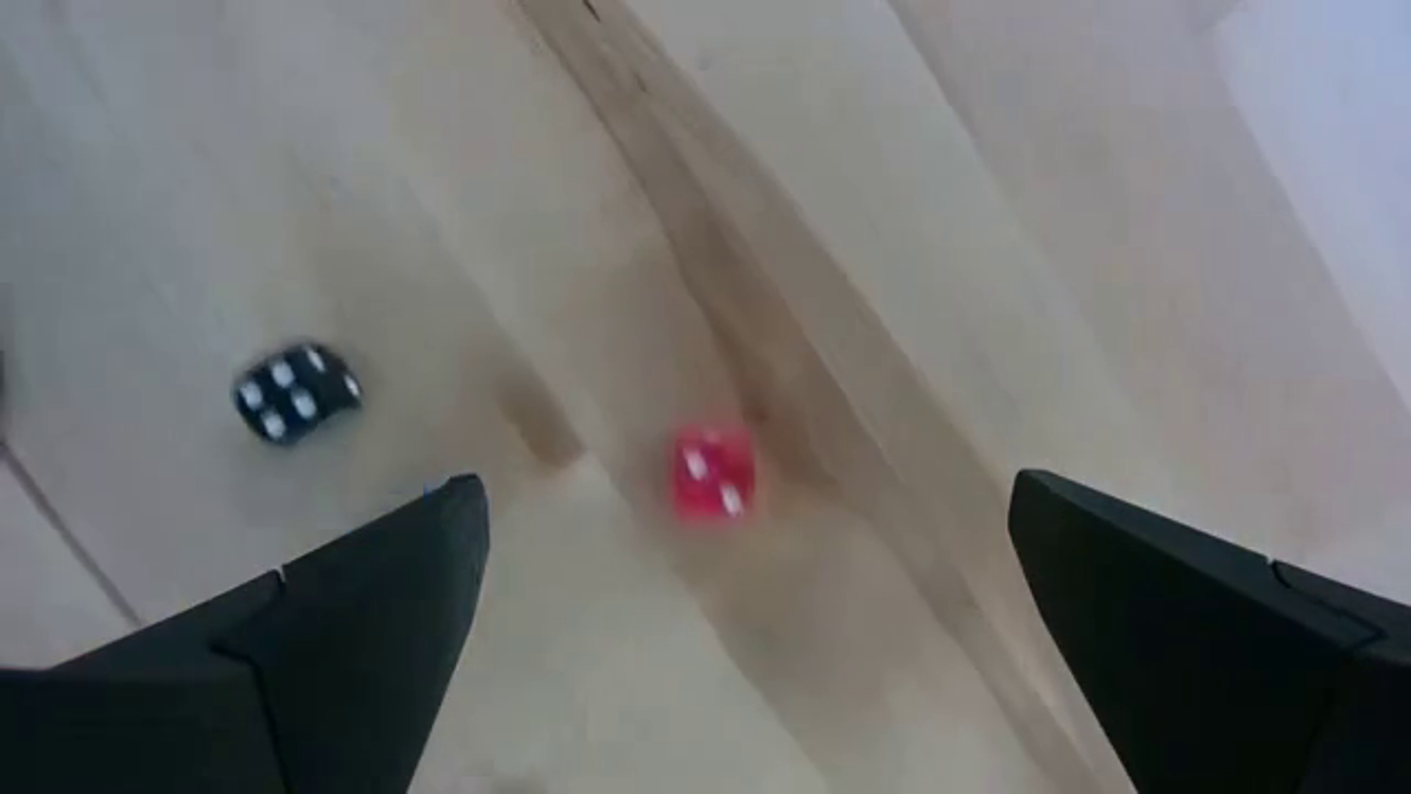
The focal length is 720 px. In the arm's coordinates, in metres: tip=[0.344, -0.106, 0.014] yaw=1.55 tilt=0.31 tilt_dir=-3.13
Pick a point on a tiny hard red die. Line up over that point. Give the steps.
Tiny hard red die: pixel (711, 477)
Going straight down, the gripper lands at: (758, 495)
Gap right in the image ~ -0.008 m
Gap up in the image ~ 0.004 m
Image right, in the arm's axes = (cos(yaw), sin(yaw)) = (cos(1.55), sin(1.55)) = (0.021, 1.000)
Image up, in the arm's axes = (-sin(yaw), cos(yaw)) = (-1.000, 0.021)
Move = gap right * image right + gap up * image up = -0.008 * (0.021, 1.000) + 0.004 * (-1.000, 0.021) = (-0.004, -0.008) m
New position = tip + move = (0.344, -0.106) + (-0.004, -0.008) = (0.340, -0.114) m
Distance to move = sqrt((-0.004)**2 + (-0.008)**2) = 0.009 m
Lined up before moving (within 0.02 m)? 0.009 < 0.02, so yes
